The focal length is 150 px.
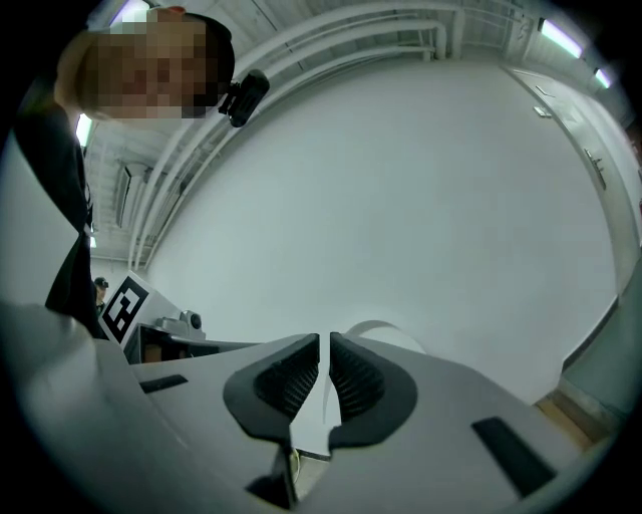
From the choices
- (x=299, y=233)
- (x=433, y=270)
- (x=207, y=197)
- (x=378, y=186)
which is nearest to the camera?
(x=433, y=270)

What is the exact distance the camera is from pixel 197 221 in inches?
46.64

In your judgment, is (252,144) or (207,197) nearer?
(252,144)

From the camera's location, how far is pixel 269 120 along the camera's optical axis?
0.92 meters

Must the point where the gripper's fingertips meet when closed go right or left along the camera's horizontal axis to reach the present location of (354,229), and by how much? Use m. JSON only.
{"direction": "right", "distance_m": 0.134}

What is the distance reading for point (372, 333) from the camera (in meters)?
0.50

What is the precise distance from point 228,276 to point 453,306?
118.6 cm

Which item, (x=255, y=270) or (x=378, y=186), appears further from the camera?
(x=255, y=270)

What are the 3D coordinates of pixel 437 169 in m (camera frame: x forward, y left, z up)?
(0.486, -0.472, 0.369)

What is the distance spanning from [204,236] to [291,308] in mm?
1047

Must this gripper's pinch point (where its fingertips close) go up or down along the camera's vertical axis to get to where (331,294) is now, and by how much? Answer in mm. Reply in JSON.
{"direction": "down", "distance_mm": 96}

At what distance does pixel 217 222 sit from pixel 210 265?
13.26 inches

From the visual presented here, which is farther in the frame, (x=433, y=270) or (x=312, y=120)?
(x=312, y=120)

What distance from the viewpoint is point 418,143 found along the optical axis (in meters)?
0.52

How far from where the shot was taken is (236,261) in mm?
871

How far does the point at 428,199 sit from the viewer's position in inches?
19.64

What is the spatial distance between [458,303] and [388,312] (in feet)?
0.87

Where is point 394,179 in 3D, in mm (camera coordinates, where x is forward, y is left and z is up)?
(555, -295, 328)

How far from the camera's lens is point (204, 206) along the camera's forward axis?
1.15 metres

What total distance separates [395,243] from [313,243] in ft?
1.12

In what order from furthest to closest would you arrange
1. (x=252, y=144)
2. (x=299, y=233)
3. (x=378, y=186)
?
1. (x=252, y=144)
2. (x=299, y=233)
3. (x=378, y=186)

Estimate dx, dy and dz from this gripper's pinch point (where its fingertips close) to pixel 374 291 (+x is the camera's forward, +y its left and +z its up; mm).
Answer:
(441, -199, -72)

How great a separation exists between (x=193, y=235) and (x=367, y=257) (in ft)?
5.17

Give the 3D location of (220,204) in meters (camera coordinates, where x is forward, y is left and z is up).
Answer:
(1.031, 0.819, 0.428)

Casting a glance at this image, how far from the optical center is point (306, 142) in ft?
2.46

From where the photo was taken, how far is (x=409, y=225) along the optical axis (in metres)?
0.52

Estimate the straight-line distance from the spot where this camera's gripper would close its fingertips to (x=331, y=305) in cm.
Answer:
51.9
